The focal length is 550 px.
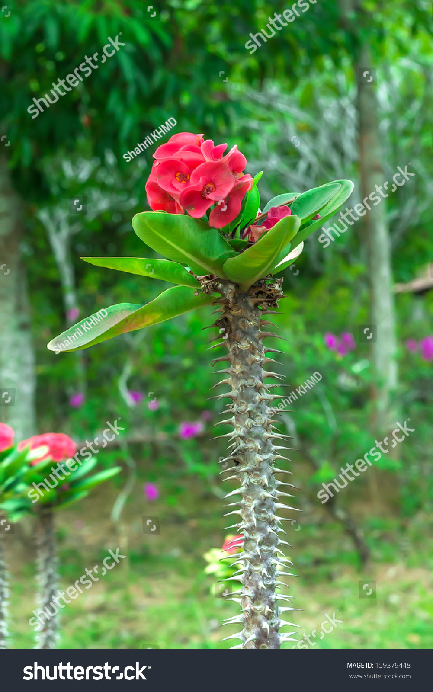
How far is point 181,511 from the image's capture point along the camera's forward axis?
4.36m

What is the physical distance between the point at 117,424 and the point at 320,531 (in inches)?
68.5

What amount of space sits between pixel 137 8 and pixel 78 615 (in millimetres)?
3356

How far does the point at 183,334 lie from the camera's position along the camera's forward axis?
12.5 ft

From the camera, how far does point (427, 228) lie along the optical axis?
238 inches

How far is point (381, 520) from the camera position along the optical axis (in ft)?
13.4

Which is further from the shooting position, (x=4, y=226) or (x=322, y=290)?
(x=322, y=290)

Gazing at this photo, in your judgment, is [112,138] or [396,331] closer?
[112,138]

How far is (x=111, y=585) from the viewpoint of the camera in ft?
11.9

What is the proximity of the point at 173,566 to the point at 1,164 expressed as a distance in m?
2.89

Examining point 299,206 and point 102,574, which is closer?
point 299,206

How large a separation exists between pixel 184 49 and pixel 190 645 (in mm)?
3221

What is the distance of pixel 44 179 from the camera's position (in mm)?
3557

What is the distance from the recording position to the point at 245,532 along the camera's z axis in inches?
28.5

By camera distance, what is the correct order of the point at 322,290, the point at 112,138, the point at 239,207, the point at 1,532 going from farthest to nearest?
the point at 322,290
the point at 112,138
the point at 1,532
the point at 239,207

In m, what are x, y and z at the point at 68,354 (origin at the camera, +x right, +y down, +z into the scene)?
(-1.26, 0.07, 4.68)

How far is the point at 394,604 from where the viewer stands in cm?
325

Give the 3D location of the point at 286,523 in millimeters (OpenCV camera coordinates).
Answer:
(506, 1278, 3953)

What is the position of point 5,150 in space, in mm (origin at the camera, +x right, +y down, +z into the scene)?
(-1306, -1211, 3391)

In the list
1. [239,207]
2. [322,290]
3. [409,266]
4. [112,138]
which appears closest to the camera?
[239,207]

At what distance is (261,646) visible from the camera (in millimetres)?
702

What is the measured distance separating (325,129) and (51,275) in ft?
9.78

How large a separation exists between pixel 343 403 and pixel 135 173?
243cm
